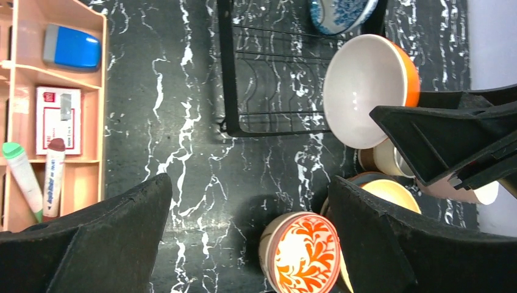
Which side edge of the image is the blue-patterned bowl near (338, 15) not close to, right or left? left
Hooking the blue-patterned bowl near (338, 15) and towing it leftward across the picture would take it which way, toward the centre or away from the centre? toward the centre
